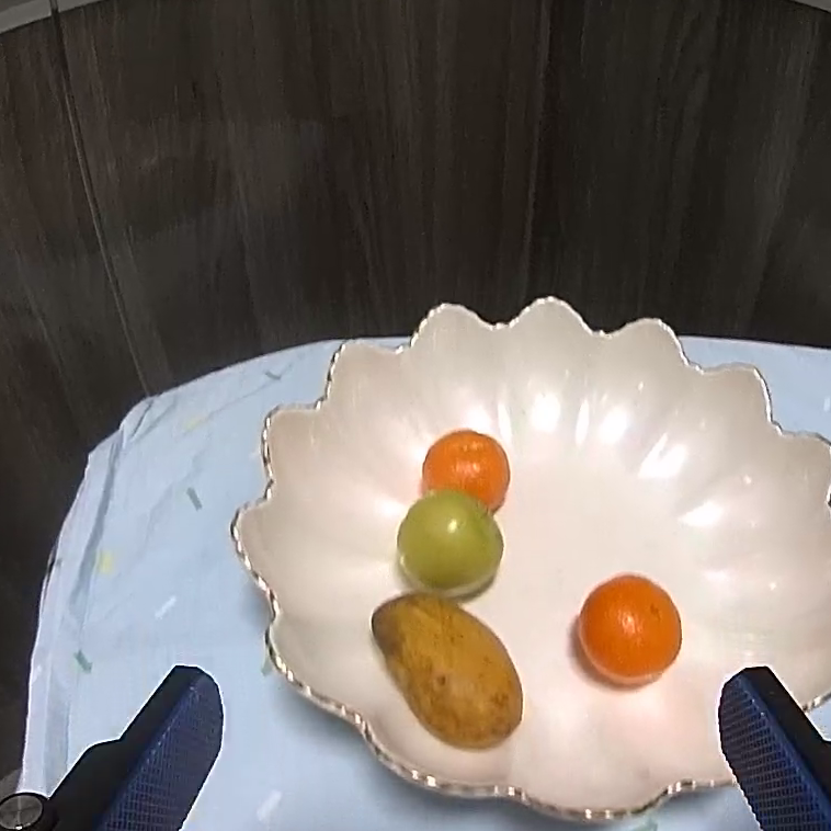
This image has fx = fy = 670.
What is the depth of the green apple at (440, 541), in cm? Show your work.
Real span ≈ 4.7 cm
Endpoints: (398, 531), (501, 556)
Apparent span = √((501 − 398)² + (556 − 531)²) = 106 px
Depth = focal length × real span / apparent span = 670 × 4.7 / 106 = 29.7 cm
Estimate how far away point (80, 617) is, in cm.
29.4
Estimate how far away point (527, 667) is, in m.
0.29
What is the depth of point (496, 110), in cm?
56.9
